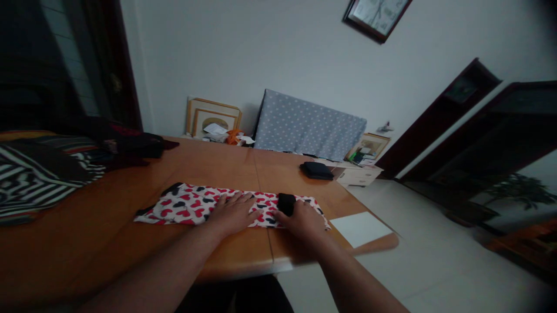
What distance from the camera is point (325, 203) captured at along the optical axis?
0.539m

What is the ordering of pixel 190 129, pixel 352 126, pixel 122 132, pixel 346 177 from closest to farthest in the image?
1. pixel 122 132
2. pixel 190 129
3. pixel 352 126
4. pixel 346 177

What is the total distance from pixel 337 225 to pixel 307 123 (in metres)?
1.315

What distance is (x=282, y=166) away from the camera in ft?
2.563

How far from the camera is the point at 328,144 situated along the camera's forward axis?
174.3 cm

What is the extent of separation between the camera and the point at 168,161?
568 mm

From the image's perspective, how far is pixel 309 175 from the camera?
0.726 metres

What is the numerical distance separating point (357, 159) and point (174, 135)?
243.1 centimetres

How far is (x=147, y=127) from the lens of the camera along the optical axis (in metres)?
1.285

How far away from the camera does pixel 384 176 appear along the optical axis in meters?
3.018

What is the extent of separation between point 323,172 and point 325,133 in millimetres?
1053

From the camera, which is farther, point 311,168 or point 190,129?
point 190,129

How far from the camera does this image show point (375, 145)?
2.366m

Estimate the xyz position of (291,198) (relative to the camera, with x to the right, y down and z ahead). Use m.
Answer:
(0.040, 0.172, 0.479)

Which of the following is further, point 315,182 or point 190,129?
point 190,129

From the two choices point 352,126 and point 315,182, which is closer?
point 315,182

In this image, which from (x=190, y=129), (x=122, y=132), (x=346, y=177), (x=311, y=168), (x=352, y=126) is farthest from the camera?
(x=346, y=177)

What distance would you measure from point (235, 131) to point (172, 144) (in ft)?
2.642

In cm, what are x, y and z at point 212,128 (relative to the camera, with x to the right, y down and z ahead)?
(-67.8, -43.2, 140.5)

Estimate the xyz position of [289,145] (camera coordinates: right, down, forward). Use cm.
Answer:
(11.2, -22.8, 161.5)

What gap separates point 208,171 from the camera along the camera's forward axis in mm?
565

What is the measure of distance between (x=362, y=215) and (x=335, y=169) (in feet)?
4.518

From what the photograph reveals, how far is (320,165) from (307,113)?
94.3 centimetres
